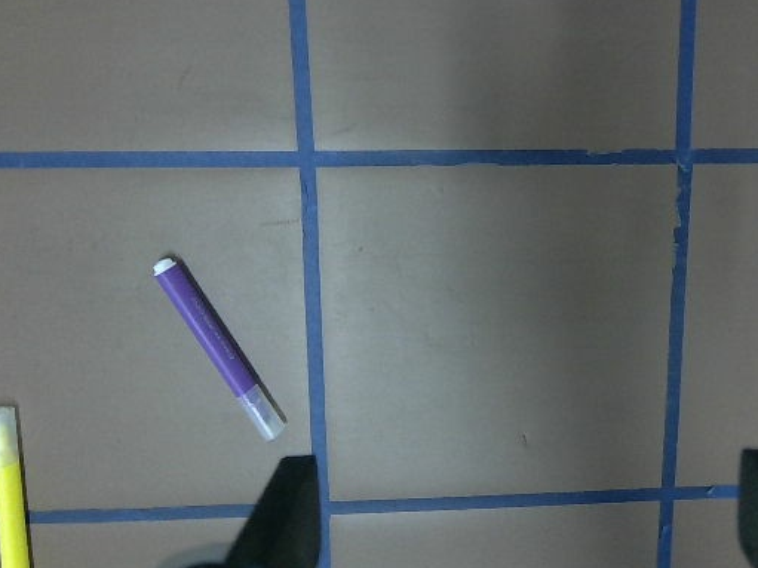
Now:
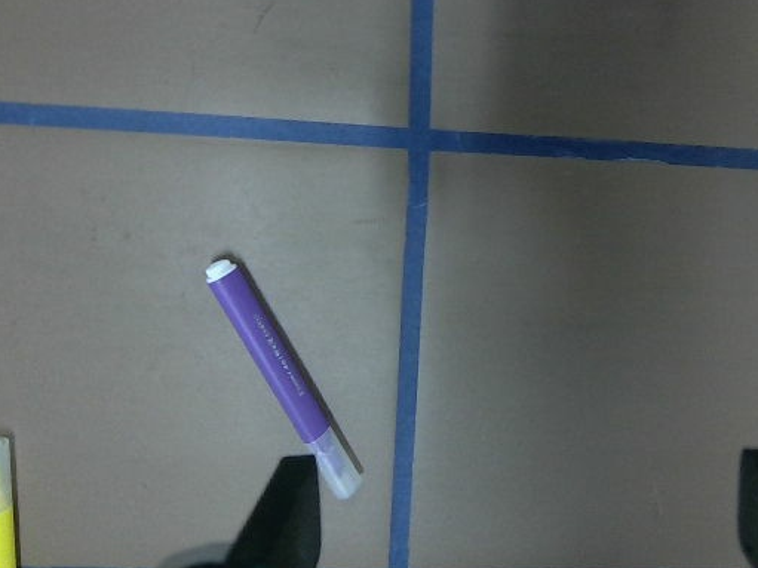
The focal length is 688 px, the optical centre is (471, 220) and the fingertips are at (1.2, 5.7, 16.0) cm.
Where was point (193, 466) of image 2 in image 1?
[154, 423]
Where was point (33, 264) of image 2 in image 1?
[26, 271]
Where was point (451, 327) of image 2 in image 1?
[345, 301]
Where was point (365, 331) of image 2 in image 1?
[278, 308]
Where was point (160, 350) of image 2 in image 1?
[124, 332]
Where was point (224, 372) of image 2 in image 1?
[173, 346]
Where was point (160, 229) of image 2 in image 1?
[119, 238]
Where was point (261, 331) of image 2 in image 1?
[198, 311]
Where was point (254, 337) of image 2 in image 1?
[193, 316]
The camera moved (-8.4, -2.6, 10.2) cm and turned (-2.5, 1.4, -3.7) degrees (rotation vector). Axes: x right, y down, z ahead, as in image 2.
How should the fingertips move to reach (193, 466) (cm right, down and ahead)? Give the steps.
Same point in image 1: (154, 423)
Lens distortion: small
Without the rotation = (154, 423) rotated by (2.5, -1.4, 3.7) degrees = (126, 372)
Disparity in y = 372 - 466 = -94 px
Pixels from centre = 372 - 220 = 152 px
Depth = (focal length × move down - pixels from centre × move ahead) / disparity = (688 × (-2.6) - 152 × 10.2) / (-94) = (-1788.8 - 1550.4) / (-94) = -3339.2 / (-94) = 35.5 cm
Right of the camera = (x - centre x) × depth / focal length = (193 - 471) × 35.5 / 688 = -14.3 cm
Down from the camera = (y - centre y) × depth / focal length = (466 - 220) × 35.5 / 688 = 12.7 cm
From the fingertips = (right, down, depth) - fingertips = (-14.3, 12.7, 35.5) - (1.2, 5.7, 16.0) = (-15.5, 7.0, 19.5) cm
Between the fingers? no
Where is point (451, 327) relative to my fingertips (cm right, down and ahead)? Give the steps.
Same point in image 1: (345, 301)
Lens distortion: small
Without the rotation = (345, 301) rotated by (2.5, -1.4, 3.7) degrees = (324, 262)
Disparity in x = 324 - 451 = -127 px
Pixels from centre = 324 - 471 = -147 px
Depth = (focal length × move right - pixels from centre × move ahead) / disparity = (688 × (-8.4) - (-147) × 10.2) / (-127) = (-5779.2 - (-1499.4)) / (-127) = -4279.8 / (-127) = 33.7 cm
Right of the camera = (x - centre x) × depth / focal length = (451 - 471) × 33.7 / 688 = -1.0 cm
Down from the camera = (y - centre y) × depth / focal length = (327 - 220) × 33.7 / 688 = 5.2 cm
From the fingertips = (right, down, depth) - fingertips = (-1.0, 5.2, 33.7) - (1.2, 5.7, 16.0) = (-2.2, -0.5, 17.7) cm
Between the fingers? no
